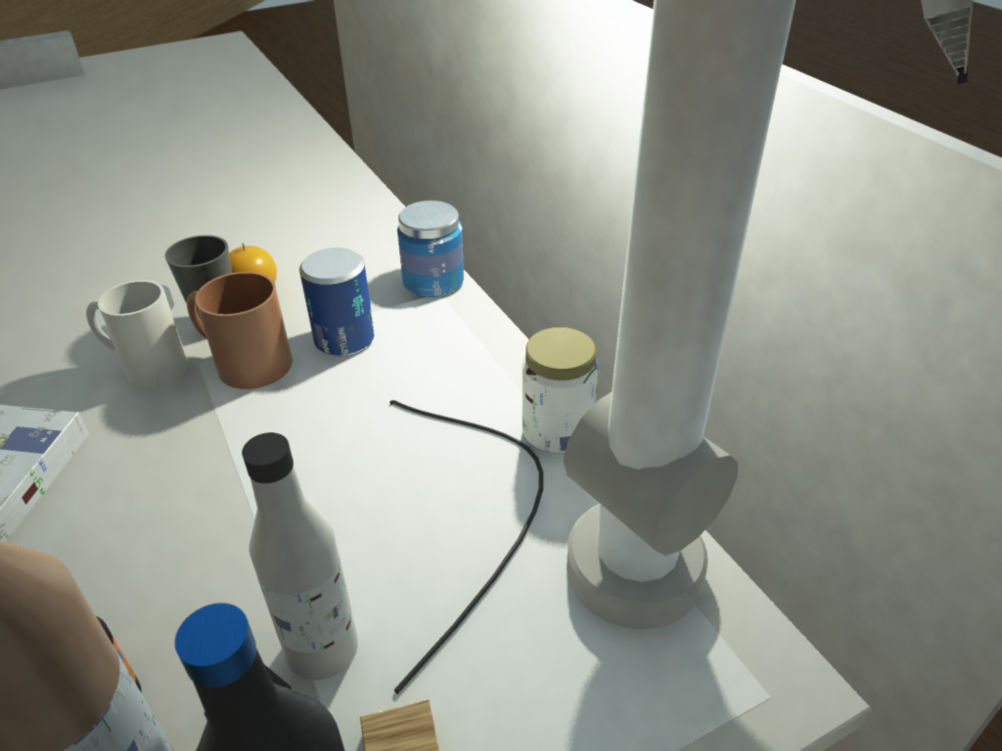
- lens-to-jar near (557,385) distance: 77.5 cm
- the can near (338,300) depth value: 91.3 cm
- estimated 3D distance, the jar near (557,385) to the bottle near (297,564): 31.4 cm
